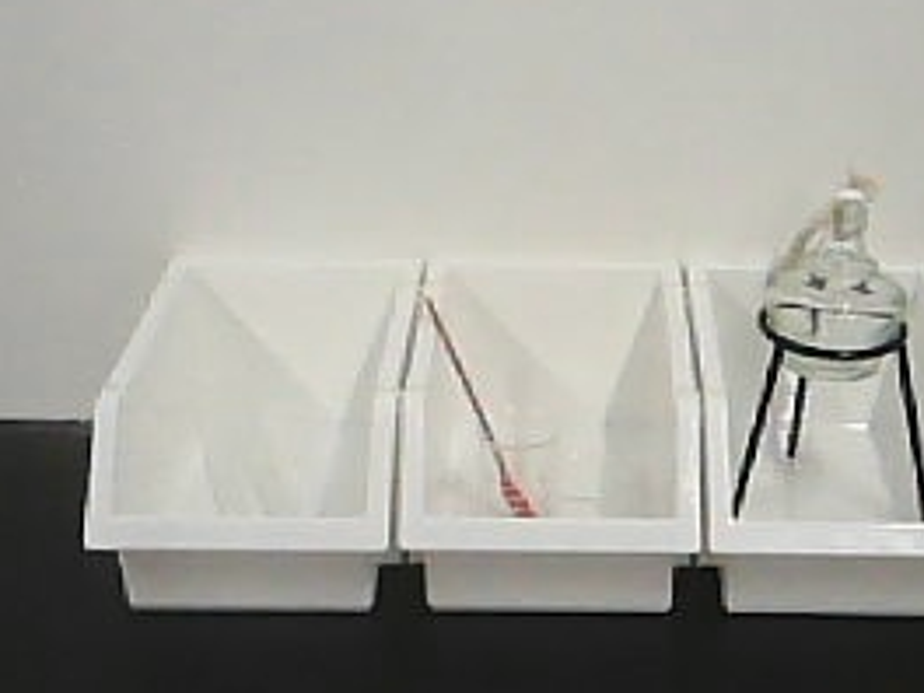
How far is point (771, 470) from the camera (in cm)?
102.4
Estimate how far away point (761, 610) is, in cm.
90.0
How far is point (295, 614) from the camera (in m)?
0.905
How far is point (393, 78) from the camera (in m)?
1.011
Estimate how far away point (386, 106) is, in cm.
101.7
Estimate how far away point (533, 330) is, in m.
1.063
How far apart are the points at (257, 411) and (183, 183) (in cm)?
15.1
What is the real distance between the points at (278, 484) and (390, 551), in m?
0.169
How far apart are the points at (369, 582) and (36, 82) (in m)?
0.365
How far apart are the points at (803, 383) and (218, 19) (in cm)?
41.1
